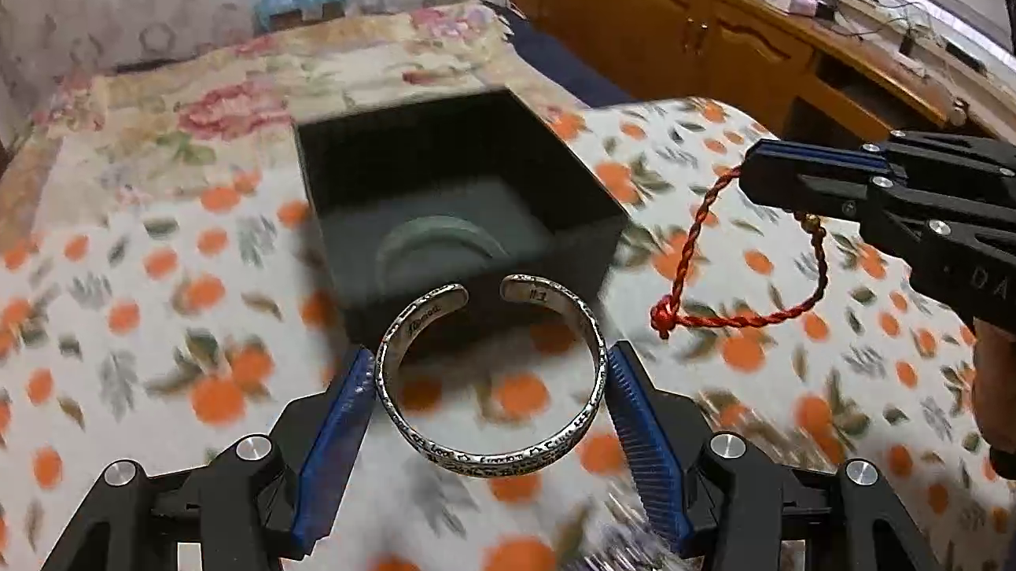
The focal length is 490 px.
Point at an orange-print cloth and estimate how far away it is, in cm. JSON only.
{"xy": [153, 336], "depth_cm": 19.5}
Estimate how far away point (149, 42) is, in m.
1.471
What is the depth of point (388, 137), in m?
0.266
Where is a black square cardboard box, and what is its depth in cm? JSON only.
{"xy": [473, 162], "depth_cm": 29.7}
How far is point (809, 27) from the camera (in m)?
1.027
